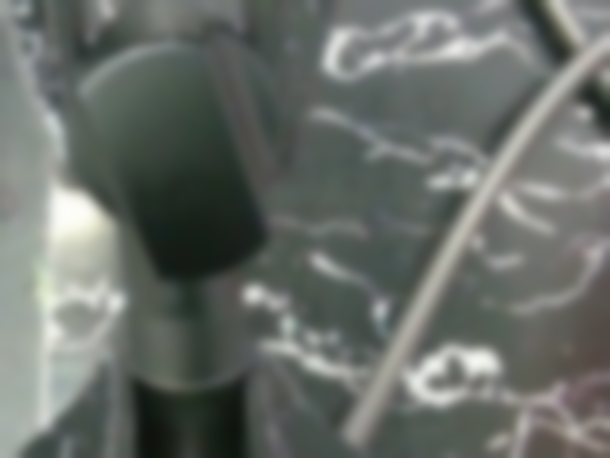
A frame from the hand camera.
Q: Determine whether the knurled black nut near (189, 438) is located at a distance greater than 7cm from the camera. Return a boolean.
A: True
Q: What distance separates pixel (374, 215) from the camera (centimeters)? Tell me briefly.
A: Estimated at 34cm.
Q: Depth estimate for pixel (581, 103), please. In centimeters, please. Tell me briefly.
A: Looks like 38cm.
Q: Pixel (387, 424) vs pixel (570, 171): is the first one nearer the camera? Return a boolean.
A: True
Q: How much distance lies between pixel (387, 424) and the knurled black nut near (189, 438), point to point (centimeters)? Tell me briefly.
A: 21cm or so.
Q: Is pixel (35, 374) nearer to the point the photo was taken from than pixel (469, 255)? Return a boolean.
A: True
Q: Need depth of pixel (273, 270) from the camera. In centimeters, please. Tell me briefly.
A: 32cm or so.
